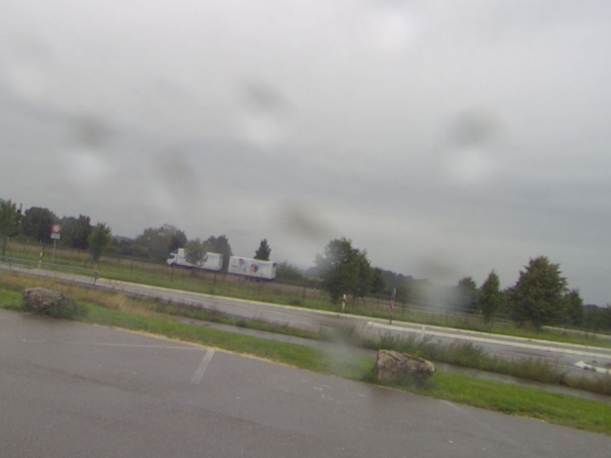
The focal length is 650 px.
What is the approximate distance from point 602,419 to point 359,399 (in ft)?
11.5

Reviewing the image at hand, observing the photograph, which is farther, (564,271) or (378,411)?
(564,271)

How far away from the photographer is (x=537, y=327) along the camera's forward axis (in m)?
51.9

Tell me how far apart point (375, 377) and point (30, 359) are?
497 cm

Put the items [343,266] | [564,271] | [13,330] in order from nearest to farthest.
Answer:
[13,330], [343,266], [564,271]

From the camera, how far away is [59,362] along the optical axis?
25.3 feet

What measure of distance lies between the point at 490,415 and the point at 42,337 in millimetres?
6312

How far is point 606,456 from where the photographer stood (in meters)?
7.20

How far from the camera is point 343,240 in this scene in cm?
4652

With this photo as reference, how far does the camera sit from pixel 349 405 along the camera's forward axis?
784 centimetres

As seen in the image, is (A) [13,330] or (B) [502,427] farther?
(A) [13,330]

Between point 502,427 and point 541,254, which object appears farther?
point 541,254

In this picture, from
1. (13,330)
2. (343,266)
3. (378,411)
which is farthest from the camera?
(343,266)

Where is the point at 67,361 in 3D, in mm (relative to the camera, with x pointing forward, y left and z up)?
(7840, 3001, -1611)

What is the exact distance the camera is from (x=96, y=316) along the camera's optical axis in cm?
1264

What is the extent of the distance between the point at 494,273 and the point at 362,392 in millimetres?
60037

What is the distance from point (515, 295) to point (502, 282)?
43.5 ft

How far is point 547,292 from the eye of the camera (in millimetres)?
52386

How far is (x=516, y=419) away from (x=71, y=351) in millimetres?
5876

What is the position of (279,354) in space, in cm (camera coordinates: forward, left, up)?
(1125, 47, -208)

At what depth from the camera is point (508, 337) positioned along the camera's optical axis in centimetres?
3659

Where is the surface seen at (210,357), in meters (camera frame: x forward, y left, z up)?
(9.91, 1.47, -1.90)

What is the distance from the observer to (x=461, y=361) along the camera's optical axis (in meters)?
23.0
